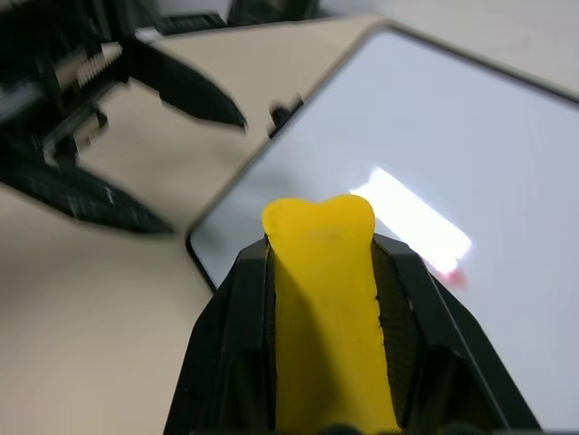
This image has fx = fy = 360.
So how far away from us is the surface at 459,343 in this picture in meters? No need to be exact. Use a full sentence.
The z-distance from the camera to the surface at 459,343 is 0.06 m.
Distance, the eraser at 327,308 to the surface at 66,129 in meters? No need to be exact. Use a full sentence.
The surface at 66,129 lies at a distance from the eraser at 327,308 of about 0.14 m.
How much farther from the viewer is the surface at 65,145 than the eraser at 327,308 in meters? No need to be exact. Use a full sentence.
The surface at 65,145 is farther from the camera than the eraser at 327,308 by 0.07 m.
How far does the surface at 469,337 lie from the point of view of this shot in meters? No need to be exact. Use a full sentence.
From where the picture was taken, the surface at 469,337 is about 0.06 m away.
